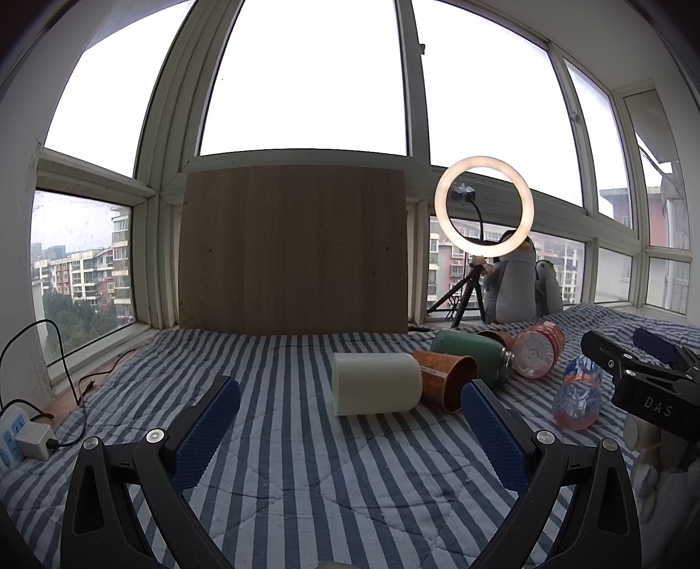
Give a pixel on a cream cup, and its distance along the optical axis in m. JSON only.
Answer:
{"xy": [376, 383], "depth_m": 0.273}

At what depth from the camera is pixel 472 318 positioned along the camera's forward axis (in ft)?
2.534

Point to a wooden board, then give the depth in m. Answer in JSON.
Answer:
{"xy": [291, 250], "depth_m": 0.590}

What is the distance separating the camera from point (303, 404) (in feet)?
1.042

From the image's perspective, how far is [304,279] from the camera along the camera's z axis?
597mm

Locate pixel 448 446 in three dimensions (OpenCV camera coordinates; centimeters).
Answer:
(9.9, 15.0, 23.3)

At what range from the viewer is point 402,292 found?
2.073 ft

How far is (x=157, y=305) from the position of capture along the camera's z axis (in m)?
0.587

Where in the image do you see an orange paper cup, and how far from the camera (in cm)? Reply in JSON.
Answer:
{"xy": [444, 380], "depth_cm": 28.2}

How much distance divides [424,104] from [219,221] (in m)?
0.665

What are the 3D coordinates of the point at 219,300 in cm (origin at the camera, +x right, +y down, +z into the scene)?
(-30.5, 0.5, 57.1)

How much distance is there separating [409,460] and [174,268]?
2.341 feet

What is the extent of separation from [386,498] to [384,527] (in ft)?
0.099

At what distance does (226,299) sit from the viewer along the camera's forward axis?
0.573 meters

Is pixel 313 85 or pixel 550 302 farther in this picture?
pixel 550 302

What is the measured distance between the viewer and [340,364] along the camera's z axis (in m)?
0.281

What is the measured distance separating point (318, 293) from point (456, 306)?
372 mm

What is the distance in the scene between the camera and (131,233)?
20.25 inches

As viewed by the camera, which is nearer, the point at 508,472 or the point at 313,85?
the point at 508,472

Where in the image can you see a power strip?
(18,438)
